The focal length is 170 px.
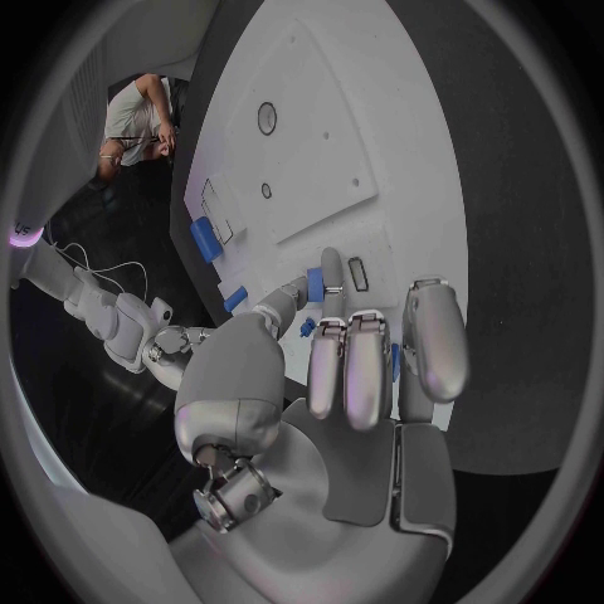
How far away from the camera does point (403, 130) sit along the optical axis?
6.8 centimetres

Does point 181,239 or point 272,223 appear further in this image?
point 181,239

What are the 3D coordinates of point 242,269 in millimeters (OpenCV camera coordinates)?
(-97, -42, 254)

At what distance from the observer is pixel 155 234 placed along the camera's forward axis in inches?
37.23

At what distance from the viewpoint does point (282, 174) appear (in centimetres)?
12.1

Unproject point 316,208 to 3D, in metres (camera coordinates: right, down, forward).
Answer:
(0.009, -0.057, 0.120)

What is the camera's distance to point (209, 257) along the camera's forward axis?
0.249 meters

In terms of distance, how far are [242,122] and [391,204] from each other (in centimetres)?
13.9

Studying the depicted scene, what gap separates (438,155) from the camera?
63mm

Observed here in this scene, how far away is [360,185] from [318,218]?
0.039m

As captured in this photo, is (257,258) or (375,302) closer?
(375,302)

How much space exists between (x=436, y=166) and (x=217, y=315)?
62.2 centimetres

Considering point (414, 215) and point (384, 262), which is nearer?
point (414, 215)

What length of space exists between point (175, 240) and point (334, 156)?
67.7cm

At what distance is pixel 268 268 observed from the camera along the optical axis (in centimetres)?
21.1

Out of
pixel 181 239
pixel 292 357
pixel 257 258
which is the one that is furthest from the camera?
pixel 181 239

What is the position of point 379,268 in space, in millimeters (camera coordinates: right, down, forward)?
(52, -20, 113)

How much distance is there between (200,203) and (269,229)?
182 mm

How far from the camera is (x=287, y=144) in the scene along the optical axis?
10.5cm

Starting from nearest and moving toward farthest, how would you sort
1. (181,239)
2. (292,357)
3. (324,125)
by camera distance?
(324,125), (292,357), (181,239)

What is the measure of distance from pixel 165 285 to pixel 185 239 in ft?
3.019

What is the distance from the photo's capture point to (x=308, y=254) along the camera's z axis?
0.482ft

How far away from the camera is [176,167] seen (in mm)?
262
